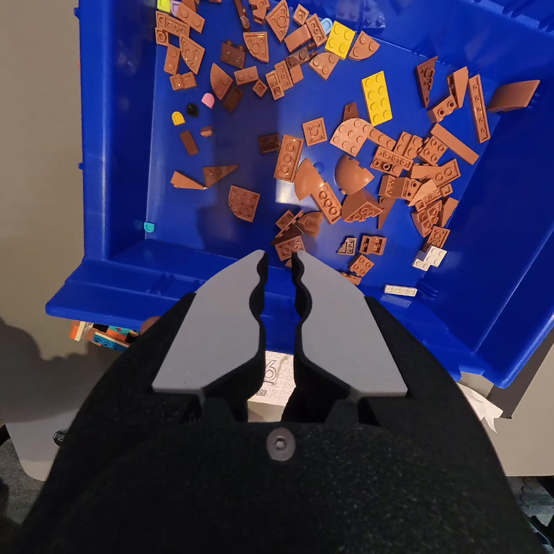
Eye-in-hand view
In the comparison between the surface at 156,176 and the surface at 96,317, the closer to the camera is the surface at 96,317.
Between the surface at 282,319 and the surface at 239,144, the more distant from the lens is the surface at 239,144.
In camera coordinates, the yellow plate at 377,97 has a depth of 18cm.
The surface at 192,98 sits 18cm from the camera.
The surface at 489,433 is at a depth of 34cm.
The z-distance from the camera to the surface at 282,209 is 21cm.
